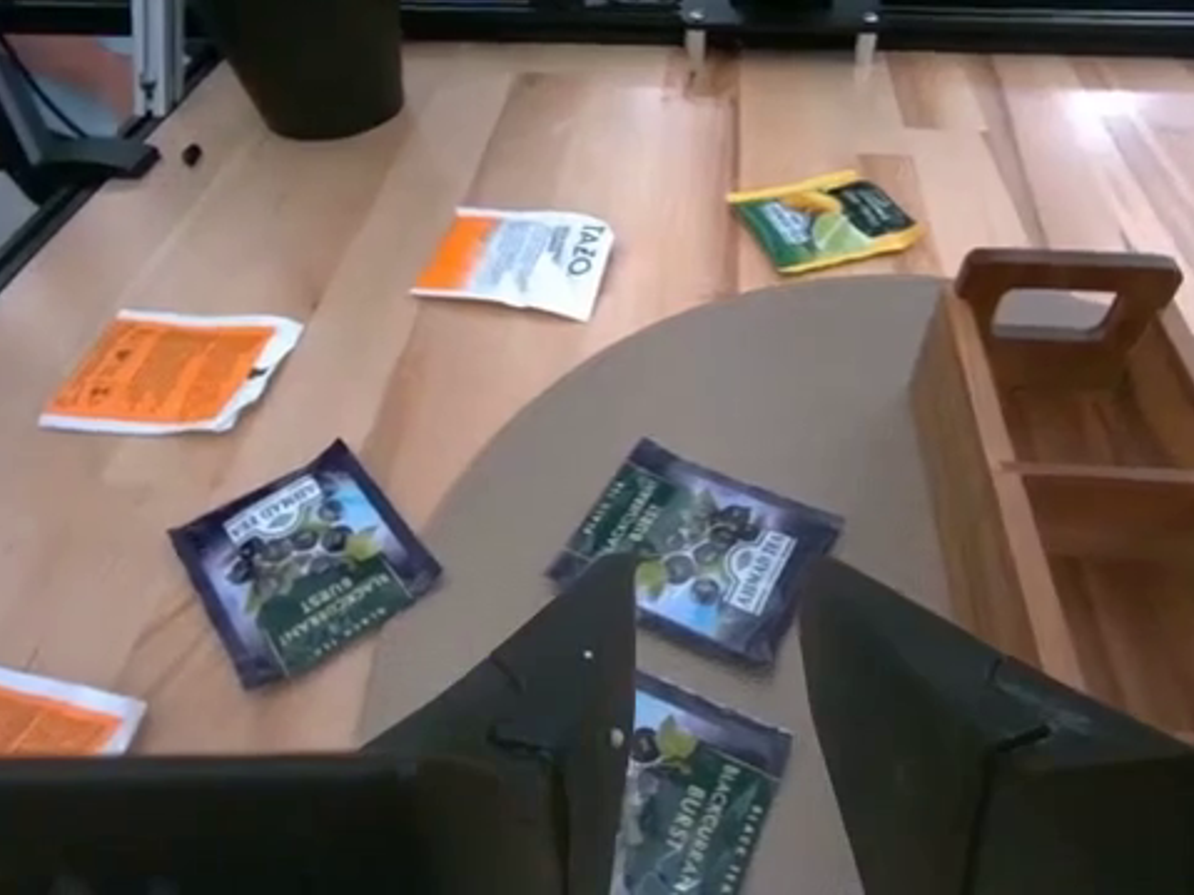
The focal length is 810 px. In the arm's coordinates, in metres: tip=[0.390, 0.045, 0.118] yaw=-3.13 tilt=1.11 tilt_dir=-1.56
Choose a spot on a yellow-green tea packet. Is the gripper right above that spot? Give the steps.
Yellow-green tea packet: pixel (823, 220)
Where the gripper would land: (700, 866)
Gap right in the picture ≈ 0.070 m
Gap up in the picture ≈ 0.279 m
Picture right, in the arm's axes = (cos(yaw), sin(yaw)) = (cos(-3.13), sin(-3.13)) = (-1.000, -0.012)
Picture up, in the arm's axes = (-sin(yaw), cos(yaw)) = (0.012, -1.000)
Move = gap right · picture right + gap up · picture up = 0.070 · (-1.000, -0.012) + 0.279 · (0.012, -1.000) = (-0.067, -0.280) m
New position = tip + move = (0.390, 0.045) + (-0.067, -0.280) = (0.323, -0.235) m
Length of the move = √((-0.067)² + (-0.280)²) = 0.288 m
Lined up (within 0.02 m)? 0.288 ≥ 0.02, so no
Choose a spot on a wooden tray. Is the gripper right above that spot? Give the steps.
Wooden tray: pixel (1135, 579)
Where the gripper would land: (700, 866)
Gap right in the picture ≈ 0.139 m
Gap up in the picture ≈ 0.079 m
Picture right, in the arm's axes = (cos(yaw), sin(yaw)) = (cos(-3.13), sin(-3.13)) = (-1.000, -0.012)
Picture up, in the arm's axes = (-sin(yaw), cos(yaw)) = (0.012, -1.000)
Move = gap right · picture right + gap up · picture up = 0.139 · (-1.000, -0.012) + 0.079 · (0.012, -1.000) = (-0.138, -0.081) m
New position = tip + move = (0.390, 0.045) + (-0.138, -0.081) = (0.252, -0.036) m
Length of the move = √((-0.138)² + (-0.081)²) = 0.160 m
Lined up (within 0.02 m)? 0.160 ≥ 0.02, so no
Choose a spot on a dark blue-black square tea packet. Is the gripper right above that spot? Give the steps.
Dark blue-black square tea packet: pixel (724, 537)
Where the gripper would land: (700, 866)
Gap right in the picture ≈ 0.012 m
Gap up in the picture ≈ 0.098 m
Picture right, in the arm's axes = (cos(yaw), sin(yaw)) = (cos(-3.13), sin(-3.13)) = (-1.000, -0.012)
Picture up, in the arm's axes = (-sin(yaw), cos(yaw)) = (0.012, -1.000)
Move = gap right · picture right + gap up · picture up = 0.012 · (-1.000, -0.012) + 0.098 · (0.012, -1.000) = (-0.011, -0.098) m
New position = tip + move = (0.390, 0.045) + (-0.011, -0.098) = (0.379, -0.053) m
Length of the move = √((-0.011)² + (-0.098)²) = 0.099 m
Lined up (within 0.02 m)? 0.099 ≥ 0.02, so no
